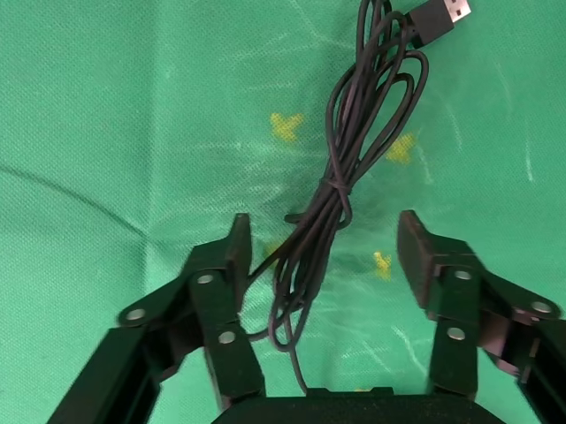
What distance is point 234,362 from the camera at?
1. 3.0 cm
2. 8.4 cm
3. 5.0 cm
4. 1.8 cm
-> 2
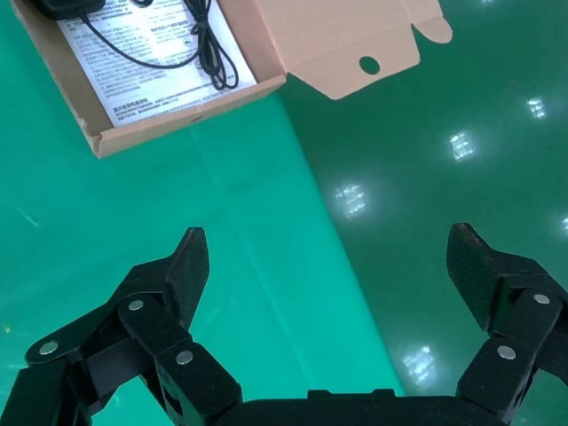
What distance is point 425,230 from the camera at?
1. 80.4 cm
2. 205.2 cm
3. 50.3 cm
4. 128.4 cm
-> 3
